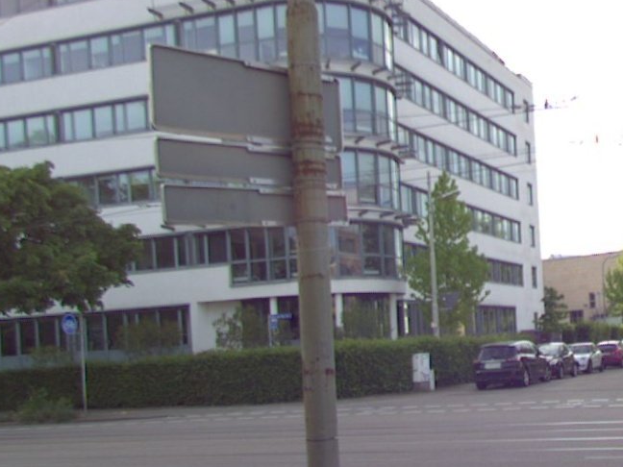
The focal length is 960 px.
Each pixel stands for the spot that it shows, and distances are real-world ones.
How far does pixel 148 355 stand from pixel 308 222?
113ft

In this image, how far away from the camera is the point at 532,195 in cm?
7298

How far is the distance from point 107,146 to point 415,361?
20.3m

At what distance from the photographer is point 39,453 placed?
2173 centimetres

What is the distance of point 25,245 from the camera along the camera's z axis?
37.6 metres

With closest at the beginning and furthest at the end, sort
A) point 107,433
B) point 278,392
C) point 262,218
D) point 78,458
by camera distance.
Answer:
point 262,218 < point 78,458 < point 107,433 < point 278,392

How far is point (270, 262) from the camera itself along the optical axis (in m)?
42.9

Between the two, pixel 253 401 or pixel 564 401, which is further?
pixel 253 401

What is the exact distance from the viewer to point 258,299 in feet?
141

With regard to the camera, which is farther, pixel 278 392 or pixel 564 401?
pixel 278 392

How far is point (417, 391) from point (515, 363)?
3699 millimetres

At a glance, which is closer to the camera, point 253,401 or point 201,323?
point 253,401

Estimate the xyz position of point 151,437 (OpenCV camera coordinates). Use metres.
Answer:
(-3.80, 4.85, 24.21)

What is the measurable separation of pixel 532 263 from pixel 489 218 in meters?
9.31

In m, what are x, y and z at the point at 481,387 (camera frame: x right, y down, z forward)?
(6.02, 5.32, 33.69)

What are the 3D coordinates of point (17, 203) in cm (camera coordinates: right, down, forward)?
(-902, -78, 3338)

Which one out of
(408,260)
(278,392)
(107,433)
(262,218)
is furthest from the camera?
(408,260)

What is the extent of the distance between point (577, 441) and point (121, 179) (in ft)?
113

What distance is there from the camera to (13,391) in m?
38.4

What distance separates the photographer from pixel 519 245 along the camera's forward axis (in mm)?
69092

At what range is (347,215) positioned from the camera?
1018 cm

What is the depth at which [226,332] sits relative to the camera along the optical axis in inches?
1754

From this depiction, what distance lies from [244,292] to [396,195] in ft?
26.8
